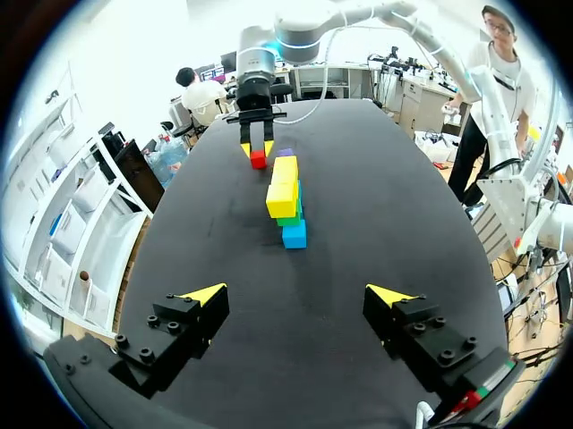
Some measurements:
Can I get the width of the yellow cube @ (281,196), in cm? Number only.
3.4
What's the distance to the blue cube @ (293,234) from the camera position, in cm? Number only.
24.9
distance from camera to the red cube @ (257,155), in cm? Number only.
38.0
